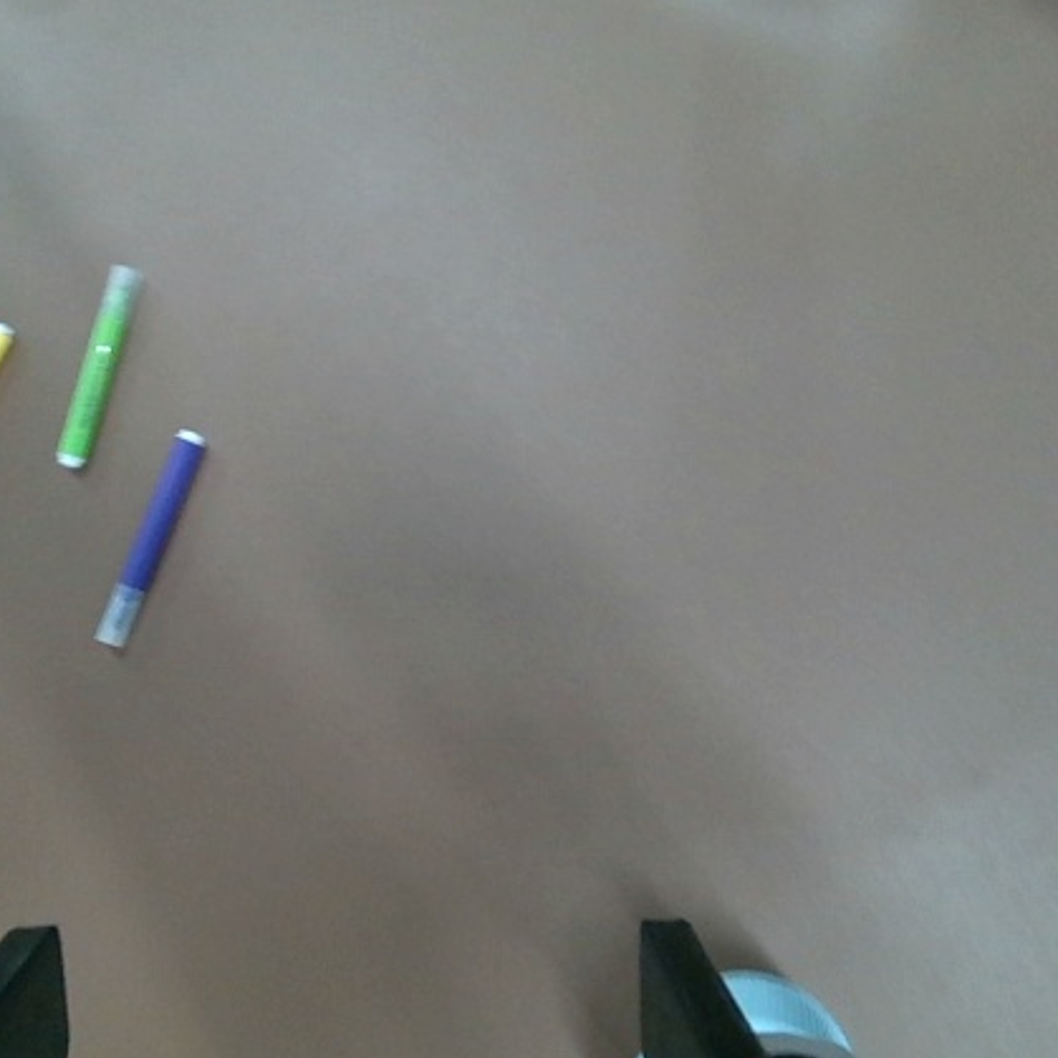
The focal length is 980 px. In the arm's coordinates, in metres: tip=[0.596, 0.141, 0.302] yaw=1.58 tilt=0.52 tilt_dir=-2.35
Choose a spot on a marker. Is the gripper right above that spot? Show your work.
Marker: pixel (185, 458)
Where the gripper would land: (641, 863)
Gap right in the picture ~ -0.243 m
Gap up in the picture ~ 0.225 m
Picture right, in the arm's axes = (cos(yaw), sin(yaw)) = (cos(1.58), sin(1.58)) = (-0.009, 1.000)
Picture up, in the arm's axes = (-sin(yaw), cos(yaw)) = (-1.000, -0.009)
Move = gap right * picture right + gap up * picture up = -0.243 * (-0.009, 1.000) + 0.225 * (-1.000, -0.009) = (-0.223, -0.245) m
New position = tip + move = (0.596, 0.141) + (-0.223, -0.245) = (0.373, -0.104) m
Distance to move = sqrt((-0.223)**2 + (-0.245)**2) = 0.331 m
Lined up (within 0.02 m)? 0.331 >= 0.02, so no
